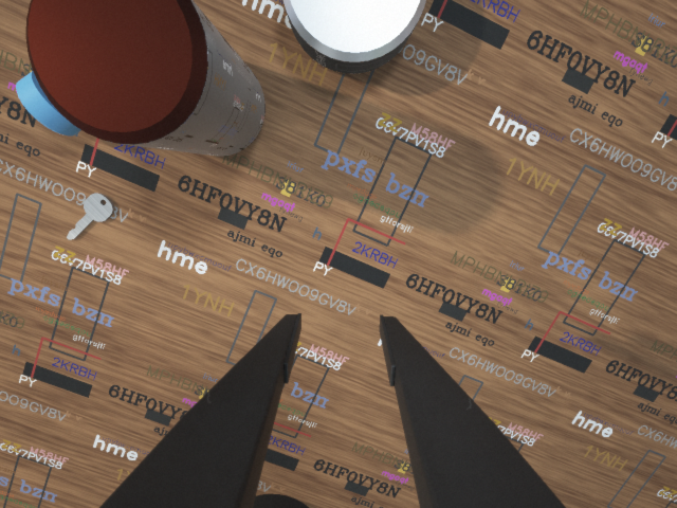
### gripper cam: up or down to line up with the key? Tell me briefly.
Shift up, then it points at the key.

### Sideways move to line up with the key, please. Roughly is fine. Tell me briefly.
18cm to the left, roughly.

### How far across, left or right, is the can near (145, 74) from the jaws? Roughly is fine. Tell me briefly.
Approximately 7cm to the left.

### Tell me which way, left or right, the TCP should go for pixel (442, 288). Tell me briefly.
Right!

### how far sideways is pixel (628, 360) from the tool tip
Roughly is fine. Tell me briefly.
About 24cm to the right, I think.

